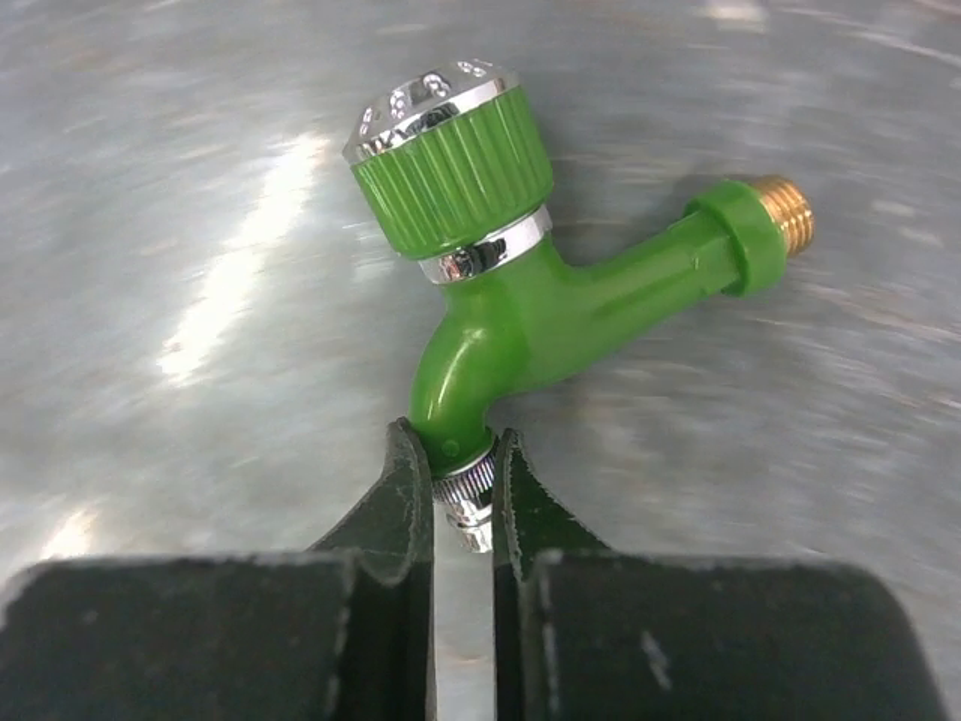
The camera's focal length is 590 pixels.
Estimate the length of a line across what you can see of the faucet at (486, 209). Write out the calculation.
Actual span: about 7.2 cm
Edge pixels: (381, 96), (615, 348)
Span in pixels = sqrt((615 - 381)^2 + (348 - 96)^2) = 344 px
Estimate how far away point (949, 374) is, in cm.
15.9
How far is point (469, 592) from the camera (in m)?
0.173
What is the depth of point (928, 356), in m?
0.158
